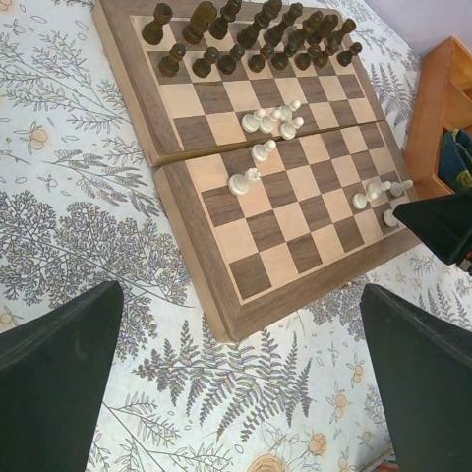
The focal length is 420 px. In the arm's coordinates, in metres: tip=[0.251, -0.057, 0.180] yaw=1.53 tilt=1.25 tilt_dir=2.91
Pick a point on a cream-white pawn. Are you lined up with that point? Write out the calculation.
Cream-white pawn: at (240, 181)
Going straight down, the gripper lands at: (118, 336)
Error right in the image: about 0.079 m
Error up in the image: about 0.127 m
Image right, in the arm's axes = (cos(yaw), sin(yaw)) = (cos(1.53), sin(1.53)) = (0.041, 0.999)
Image up, in the arm's axes = (-sin(yaw), cos(yaw)) = (-0.999, 0.041)
Move = error right * image right + error up * image up = 0.079 * (0.041, 0.999) + 0.127 * (-0.999, 0.041) = (-0.124, 0.084) m
New position = tip + move = (0.251, -0.057) + (-0.124, 0.084) = (0.127, 0.027) m
Distance to move = sqrt((-0.124)^2 + 0.084^2) = 0.150 m
Lined up (within 0.02 m)? 0.150 >= 0.02, so no
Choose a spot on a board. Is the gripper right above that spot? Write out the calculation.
Board: at (277, 243)
Going straight down, the gripper lands at: (118, 336)
Error right in the image: about 0.119 m
Error up in the image: about 0.082 m
Image right, in the arm's axes = (cos(yaw), sin(yaw)) = (cos(1.53), sin(1.53)) = (0.041, 0.999)
Image up, in the arm's axes = (-sin(yaw), cos(yaw)) = (-0.999, 0.041)
Move = error right * image right + error up * image up = 0.119 * (0.041, 0.999) + 0.082 * (-0.999, 0.041) = (-0.077, 0.122) m
New position = tip + move = (0.251, -0.057) + (-0.077, 0.122) = (0.174, 0.065) m
Distance to move = sqrt((-0.077)^2 + 0.122^2) = 0.144 m
Lined up (within 0.02 m)? 0.144 >= 0.02, so no
